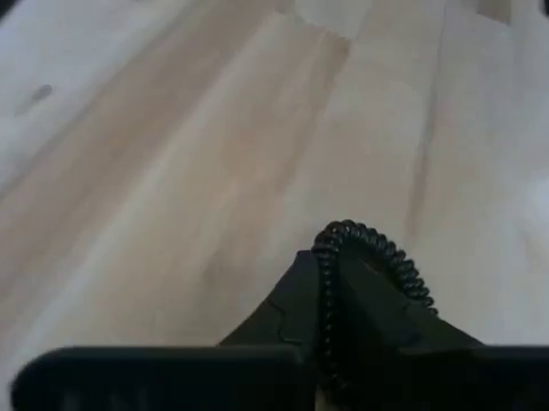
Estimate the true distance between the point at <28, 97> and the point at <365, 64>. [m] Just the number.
0.123

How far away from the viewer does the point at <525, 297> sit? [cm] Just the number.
10.7

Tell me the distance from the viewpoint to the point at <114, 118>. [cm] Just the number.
12.2

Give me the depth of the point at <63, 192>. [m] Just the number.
0.106

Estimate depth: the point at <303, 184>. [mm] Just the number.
115

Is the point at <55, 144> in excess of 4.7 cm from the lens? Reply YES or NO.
YES

